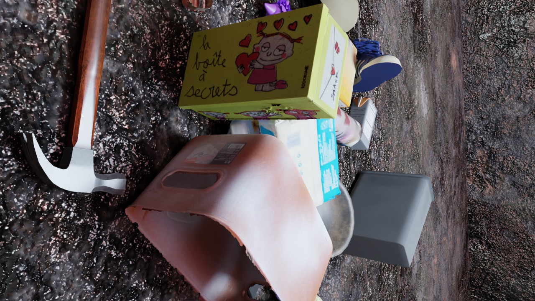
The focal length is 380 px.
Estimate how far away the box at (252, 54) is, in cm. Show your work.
Opposite edges: (186, 64), (343, 64)
Real span ≈ 21.3 cm
Span in the image = 343 − 186 = 157 px
Distance = focal length × real span / span in the image = 380 × 21.3 / 157 = 51.6 cm
